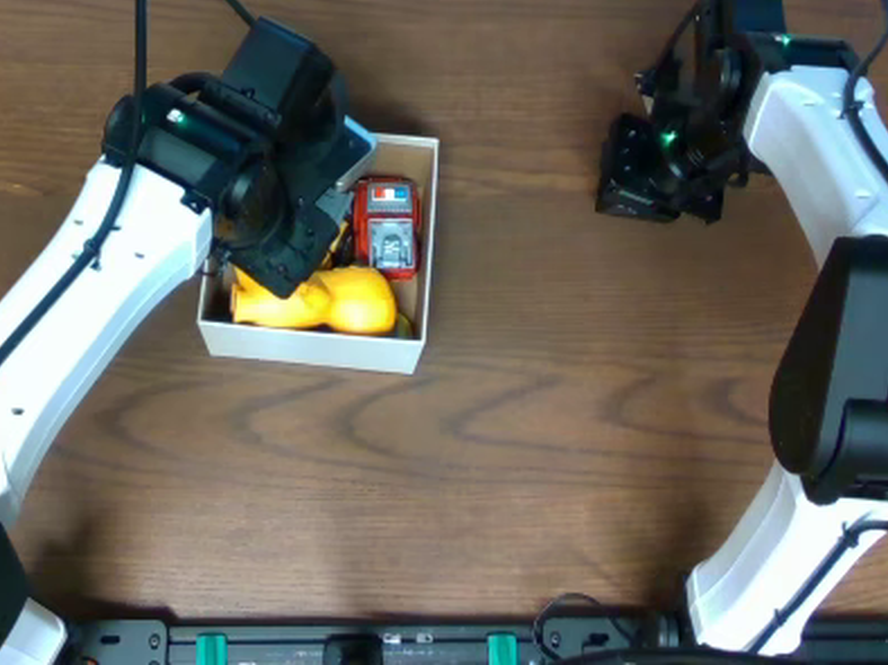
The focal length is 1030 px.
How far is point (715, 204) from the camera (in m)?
0.826
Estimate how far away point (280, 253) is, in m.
0.687
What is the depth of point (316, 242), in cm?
68.2
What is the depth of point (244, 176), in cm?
52.4
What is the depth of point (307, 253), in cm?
68.2
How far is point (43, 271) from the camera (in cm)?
47.2
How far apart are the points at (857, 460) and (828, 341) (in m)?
0.062
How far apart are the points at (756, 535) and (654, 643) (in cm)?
14.8
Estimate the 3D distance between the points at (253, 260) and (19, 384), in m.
0.262
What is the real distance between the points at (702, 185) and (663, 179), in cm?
2.8
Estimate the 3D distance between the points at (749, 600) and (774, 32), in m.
0.385
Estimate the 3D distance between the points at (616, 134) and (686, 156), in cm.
6.7
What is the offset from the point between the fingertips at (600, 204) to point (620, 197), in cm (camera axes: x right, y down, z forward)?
-1.2, 0.0, -9.4
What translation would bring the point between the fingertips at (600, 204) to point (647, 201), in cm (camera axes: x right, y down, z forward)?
0.8, 0.3, -9.8
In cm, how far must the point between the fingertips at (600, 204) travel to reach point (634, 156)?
10.3
